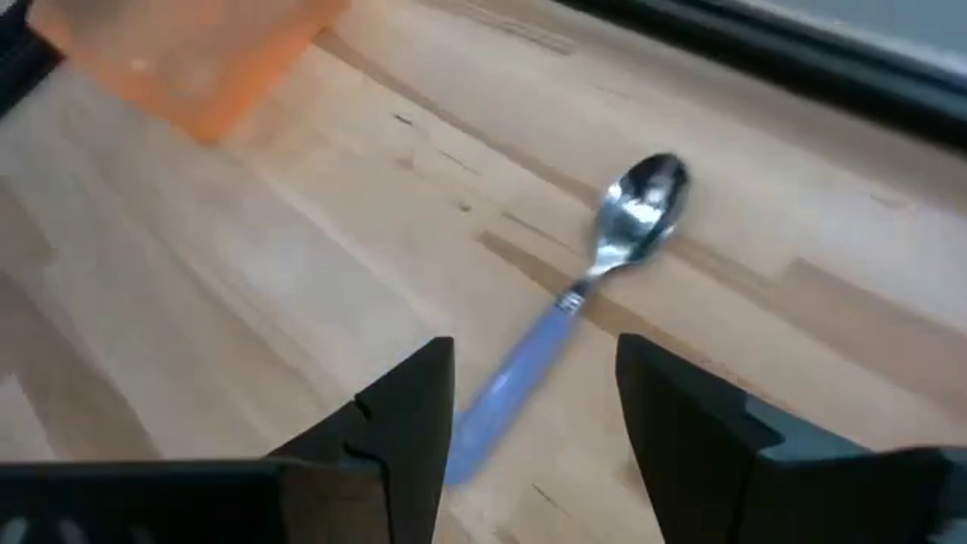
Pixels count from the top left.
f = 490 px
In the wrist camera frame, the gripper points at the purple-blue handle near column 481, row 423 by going down.
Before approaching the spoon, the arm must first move 5.3 cm to the right and 1.0 cm up.
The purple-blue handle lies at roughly 20.0 cm from the camera.
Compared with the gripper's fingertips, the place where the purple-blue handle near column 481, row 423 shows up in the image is lower.
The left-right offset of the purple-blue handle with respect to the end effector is 1.5 cm to the left.
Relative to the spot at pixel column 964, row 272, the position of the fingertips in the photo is lower.
